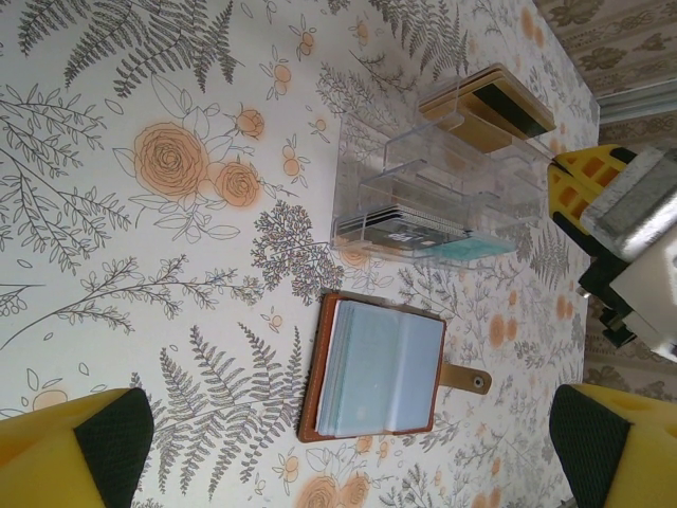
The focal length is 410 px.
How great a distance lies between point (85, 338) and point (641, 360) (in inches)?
32.65

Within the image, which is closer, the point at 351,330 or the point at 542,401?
the point at 351,330

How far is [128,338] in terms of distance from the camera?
207 millimetres

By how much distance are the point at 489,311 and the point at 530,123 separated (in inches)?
10.16

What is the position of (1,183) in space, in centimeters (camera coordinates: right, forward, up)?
(-14.4, 17.2, 3.0)

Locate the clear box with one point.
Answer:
(424,191)

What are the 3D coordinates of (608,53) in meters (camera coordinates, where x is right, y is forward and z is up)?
(0.450, 0.687, 0.339)

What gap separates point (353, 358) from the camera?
0.995ft

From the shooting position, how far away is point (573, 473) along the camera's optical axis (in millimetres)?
85

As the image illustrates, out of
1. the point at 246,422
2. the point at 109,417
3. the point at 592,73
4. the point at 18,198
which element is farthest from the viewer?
the point at 592,73

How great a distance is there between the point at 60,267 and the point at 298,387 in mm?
162

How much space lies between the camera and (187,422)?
229 mm

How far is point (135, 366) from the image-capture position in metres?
0.209

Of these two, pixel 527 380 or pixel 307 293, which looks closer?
pixel 307 293

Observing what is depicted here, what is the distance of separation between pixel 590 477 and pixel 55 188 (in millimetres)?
220

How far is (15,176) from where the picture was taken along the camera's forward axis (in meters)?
0.175

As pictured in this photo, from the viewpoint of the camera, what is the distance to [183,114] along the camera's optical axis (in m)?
0.225

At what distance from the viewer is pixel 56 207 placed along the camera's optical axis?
0.185 m
